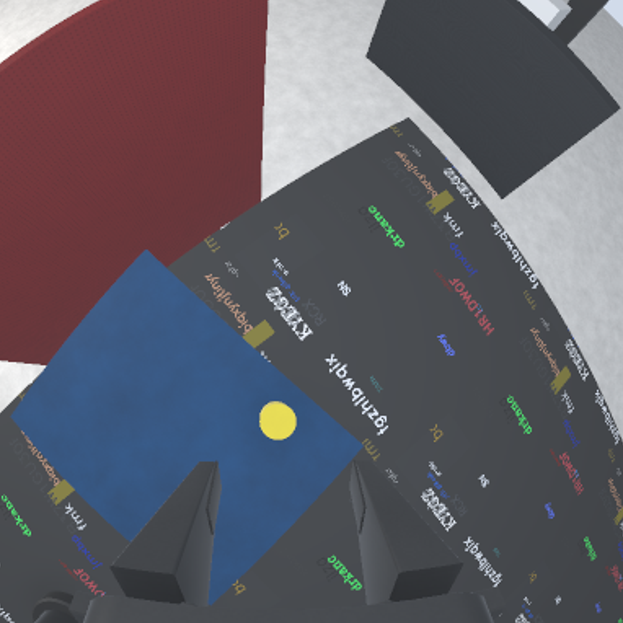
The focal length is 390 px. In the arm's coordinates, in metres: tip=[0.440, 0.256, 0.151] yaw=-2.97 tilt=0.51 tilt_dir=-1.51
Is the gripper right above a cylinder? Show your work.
Cylinder: at (278, 419)
Spot straight below the gripper: (268, 413)
Offset right in the image ~ 0.007 m
Offset up in the image ~ -0.005 m
Image right, in the arm's axes = (cos(yaw), sin(yaw)) = (cos(-2.97), sin(-2.97)) = (-0.985, -0.171)
Image up, in the arm's axes = (-sin(yaw), cos(yaw)) = (0.171, -0.985)
Move = offset right * image right + offset up * image up = 0.007 * (-0.985, -0.171) + (-0.005) * (0.171, -0.985) = (-0.008, 0.004) m
Target = tip + move = (0.440, 0.256) + (-0.008, 0.004) = (0.432, 0.260) m
Distance to move = sqrt((-0.008)**2 + 0.004**2) = 0.009 m
Lined up (within 0.02 m)? 0.009 < 0.02, so yes
